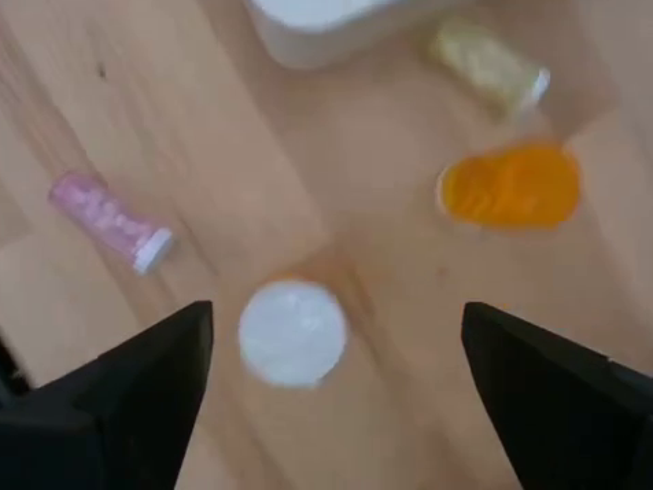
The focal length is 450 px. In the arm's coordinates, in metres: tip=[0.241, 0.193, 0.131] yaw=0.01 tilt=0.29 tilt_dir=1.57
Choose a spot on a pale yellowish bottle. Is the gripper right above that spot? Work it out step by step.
Pale yellowish bottle: pixel (487, 65)
Where the gripper would land: (321, 259)
Error right in the image ~ 0.088 m
Error up in the image ~ 0.107 m
Image right, in the arm's axes = (cos(yaw), sin(yaw)) = (cos(0.01), sin(0.01)) = (1.000, 0.010)
Image up, in the arm's axes = (-sin(yaw), cos(yaw)) = (-0.010, 1.000)
Move = error right * image right + error up * image up = 0.088 * (1.000, 0.010) + 0.107 * (-0.010, 1.000) = (0.087, 0.108) m
New position = tip + move = (0.241, 0.193) + (0.087, 0.108) = (0.328, 0.301) m
Length of the move = sqrt(0.087**2 + 0.108**2) = 0.139 m
Lined up (within 0.02 m)? 0.139 >= 0.02, so no
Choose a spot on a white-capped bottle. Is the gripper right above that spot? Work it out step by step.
White-capped bottle: pixel (294, 332)
Where the gripper would land: (321, 259)
Error right in the image ~ -0.014 m
Error up in the image ~ -0.024 m
Image right, in the arm's axes = (cos(yaw), sin(yaw)) = (cos(0.01), sin(0.01)) = (1.000, 0.010)
Image up, in the arm's axes = (-sin(yaw), cos(yaw)) = (-0.010, 1.000)
Move = error right * image right + error up * image up = -0.014 * (1.000, 0.010) + (-0.024) * (-0.010, 1.000) = (-0.014, -0.024) m
New position = tip + move = (0.241, 0.193) + (-0.014, -0.024) = (0.227, 0.169) m
Length of the move = sqrt((-0.014)**2 + (-0.024)**2) = 0.028 m
Lined up (within 0.02 m)? 0.028 >= 0.02, so no
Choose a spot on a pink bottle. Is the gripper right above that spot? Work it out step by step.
Pink bottle: pixel (110, 223)
Where the gripper would land: (321, 259)
Error right in the image ~ -0.110 m
Error up in the image ~ 0.020 m
Image right, in the arm's axes = (cos(yaw), sin(yaw)) = (cos(0.01), sin(0.01)) = (1.000, 0.010)
Image up, in the arm's axes = (-sin(yaw), cos(yaw)) = (-0.010, 1.000)
Move = error right * image right + error up * image up = -0.110 * (1.000, 0.010) + 0.020 * (-0.010, 1.000) = (-0.110, 0.019) m
New position = tip + move = (0.241, 0.193) + (-0.110, 0.019) = (0.131, 0.212) m
Length of the move = sqrt((-0.110)**2 + 0.019**2) = 0.112 m
Lined up (within 0.02 m)? 0.112 >= 0.02, so no
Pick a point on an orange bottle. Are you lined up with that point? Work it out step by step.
Orange bottle: pixel (511, 185)
Where the gripper would land: (321, 259)
Error right in the image ~ 0.082 m
Error up in the image ~ 0.039 m
Image right, in the arm's axes = (cos(yaw), sin(yaw)) = (cos(0.01), sin(0.01)) = (1.000, 0.010)
Image up, in the arm's axes = (-sin(yaw), cos(yaw)) = (-0.010, 1.000)
Move = error right * image right + error up * image up = 0.082 * (1.000, 0.010) + 0.039 * (-0.010, 1.000) = (0.082, 0.040) m
New position = tip + move = (0.241, 0.193) + (0.082, 0.040) = (0.323, 0.233) m
Length of the move = sqrt(0.082**2 + 0.040**2) = 0.091 m
Lined up (within 0.02 m)? 0.091 >= 0.02, so no
